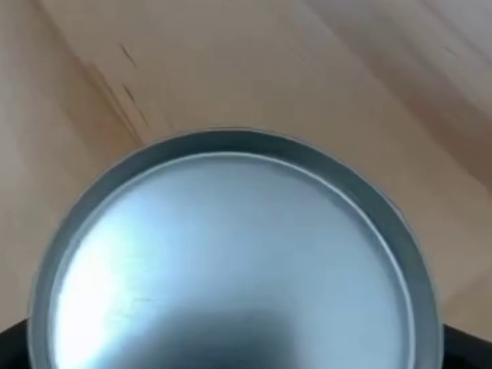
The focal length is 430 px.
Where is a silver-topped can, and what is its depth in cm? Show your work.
Location: (234, 346)
Opposite edges: (34, 302), (435, 302)
Apparent span = 435 - 34 = 401 px
Real span ≈ 6.9 cm
Depth = focal length * real span / apparent span = 430 * 6.9 / 401 = 7.4 cm
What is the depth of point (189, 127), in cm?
19.4
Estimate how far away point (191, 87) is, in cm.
20.1
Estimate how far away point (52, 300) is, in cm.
7.6
